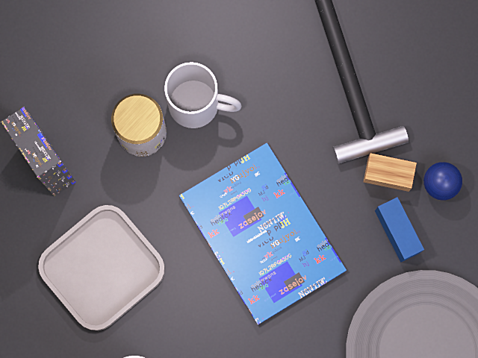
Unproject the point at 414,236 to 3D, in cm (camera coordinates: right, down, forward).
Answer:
(25.6, 8.4, 198.1)

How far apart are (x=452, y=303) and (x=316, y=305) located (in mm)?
200

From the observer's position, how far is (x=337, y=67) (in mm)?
2053

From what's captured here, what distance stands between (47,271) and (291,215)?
0.37 meters

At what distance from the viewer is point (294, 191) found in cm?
202.2

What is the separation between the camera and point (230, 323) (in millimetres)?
2007

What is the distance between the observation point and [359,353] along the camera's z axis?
1.99m

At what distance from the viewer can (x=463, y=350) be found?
1997mm

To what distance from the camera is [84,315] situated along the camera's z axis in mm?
2005

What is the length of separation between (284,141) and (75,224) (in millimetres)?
337

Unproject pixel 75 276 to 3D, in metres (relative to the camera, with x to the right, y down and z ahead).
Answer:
(-0.243, 0.144, 2.014)

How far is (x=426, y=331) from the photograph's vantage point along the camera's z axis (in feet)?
6.57

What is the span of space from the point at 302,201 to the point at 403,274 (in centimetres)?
18.3

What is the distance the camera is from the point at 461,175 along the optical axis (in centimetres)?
200.3
